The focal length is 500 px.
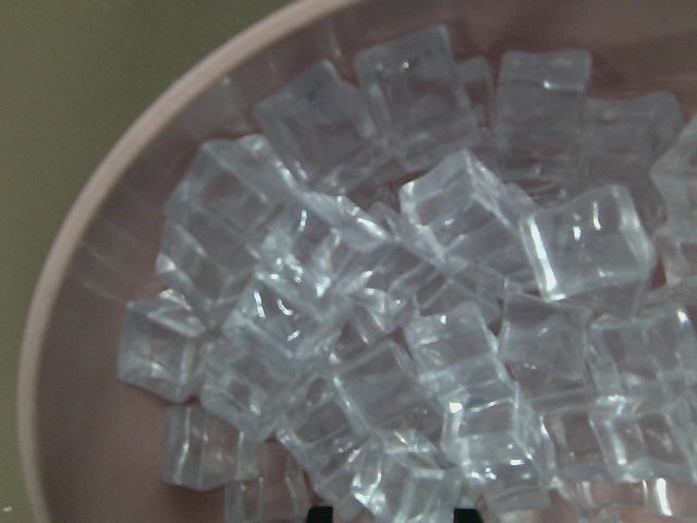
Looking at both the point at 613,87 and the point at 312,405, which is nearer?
the point at 613,87

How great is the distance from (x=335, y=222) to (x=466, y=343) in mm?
52

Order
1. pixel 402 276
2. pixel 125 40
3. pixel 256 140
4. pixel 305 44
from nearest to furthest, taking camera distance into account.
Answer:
pixel 305 44, pixel 256 140, pixel 402 276, pixel 125 40

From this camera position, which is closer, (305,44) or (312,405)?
(305,44)

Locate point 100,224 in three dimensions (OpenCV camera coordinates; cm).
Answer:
(-4.6, -0.6, 9.2)

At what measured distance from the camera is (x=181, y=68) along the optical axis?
0.173m

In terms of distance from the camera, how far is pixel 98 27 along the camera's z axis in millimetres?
169

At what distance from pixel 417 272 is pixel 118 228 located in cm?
7.3

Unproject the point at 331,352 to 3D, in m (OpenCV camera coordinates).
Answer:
(-0.005, 0.026, 0.141)

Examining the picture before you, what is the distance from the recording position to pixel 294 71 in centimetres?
9.9

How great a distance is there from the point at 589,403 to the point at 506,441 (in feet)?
0.085

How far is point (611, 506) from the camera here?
0.517ft

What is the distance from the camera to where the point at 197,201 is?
4.40 inches

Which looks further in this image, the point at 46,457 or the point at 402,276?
the point at 402,276

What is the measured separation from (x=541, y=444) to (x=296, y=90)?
0.125m

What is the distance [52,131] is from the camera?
17.8cm

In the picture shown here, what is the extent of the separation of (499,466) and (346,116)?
10.9 centimetres

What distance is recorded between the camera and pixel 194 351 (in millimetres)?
124

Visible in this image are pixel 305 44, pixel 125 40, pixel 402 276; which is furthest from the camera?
pixel 125 40

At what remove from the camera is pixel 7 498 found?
22.4 centimetres

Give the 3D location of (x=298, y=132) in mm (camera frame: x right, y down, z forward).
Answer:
(-11, -28, 109)

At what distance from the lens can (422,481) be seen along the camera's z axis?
14.7cm

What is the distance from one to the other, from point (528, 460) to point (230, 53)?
0.134 meters
